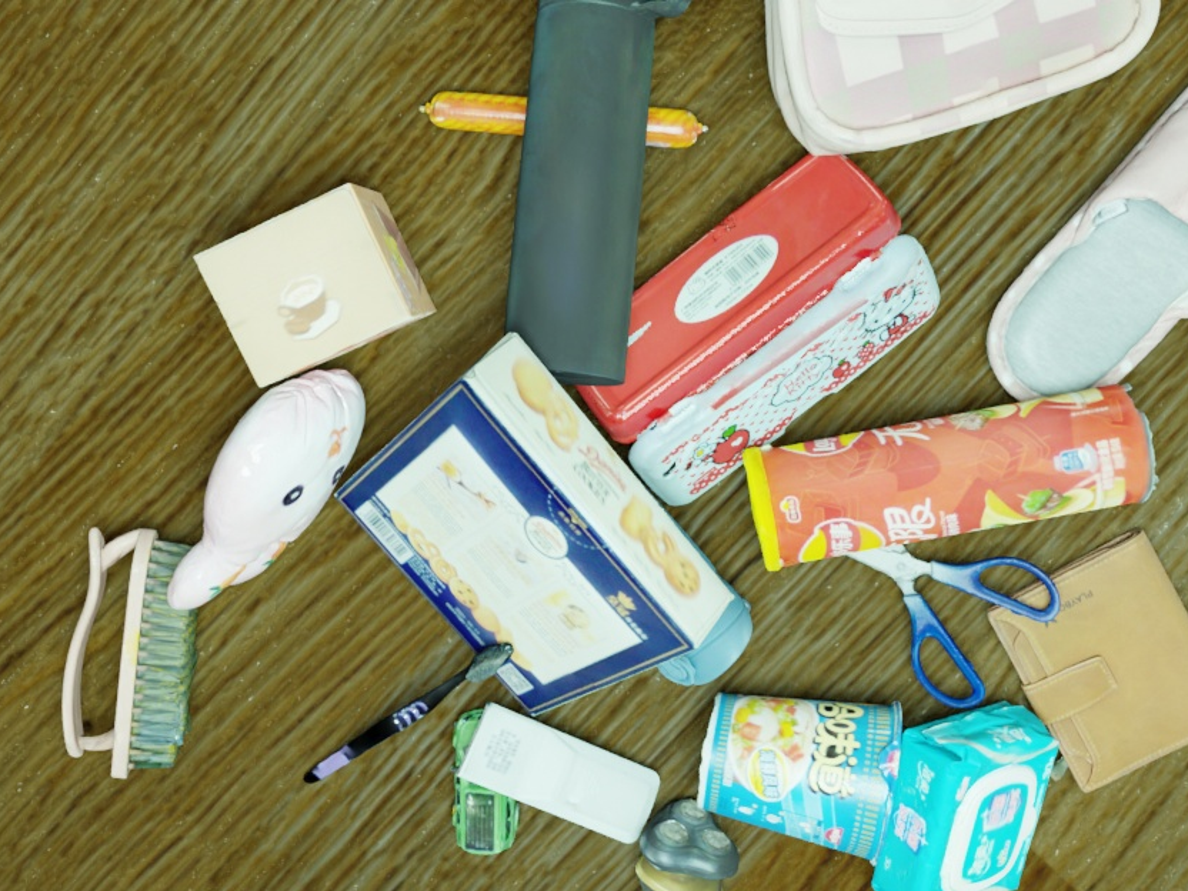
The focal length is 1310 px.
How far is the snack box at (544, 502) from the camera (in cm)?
72.1
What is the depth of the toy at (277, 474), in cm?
74.3
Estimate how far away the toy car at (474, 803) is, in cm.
81.3
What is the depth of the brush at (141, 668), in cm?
78.6
